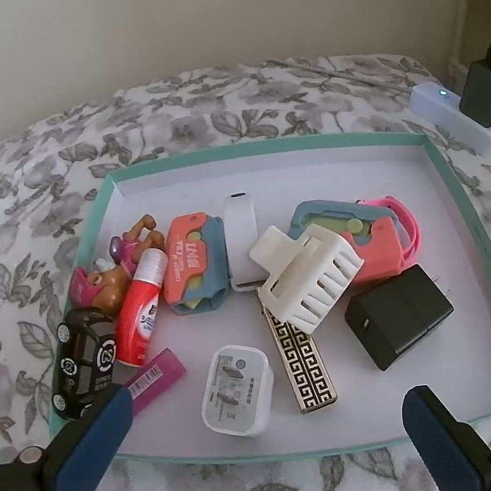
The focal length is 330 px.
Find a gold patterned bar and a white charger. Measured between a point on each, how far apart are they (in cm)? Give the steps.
Gold patterned bar: at (304, 368), depth ≈ 16.9 cm
White charger: at (234, 396), depth ≈ 14.2 cm
Difference across the image ≈ 3.5 cm
Depth difference = 16.9 − 14.2 = 2.7 cm
Total distance = √(difference across the image² + depth difference²) = √(3.5² + 2.7²) = 4.4 cm
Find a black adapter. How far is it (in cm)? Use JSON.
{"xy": [482, 92], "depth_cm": 22.1}
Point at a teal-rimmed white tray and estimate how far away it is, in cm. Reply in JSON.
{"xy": [259, 147], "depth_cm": 25.4}
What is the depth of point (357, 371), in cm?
18.1
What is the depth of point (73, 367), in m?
0.155
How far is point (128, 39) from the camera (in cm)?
37.8
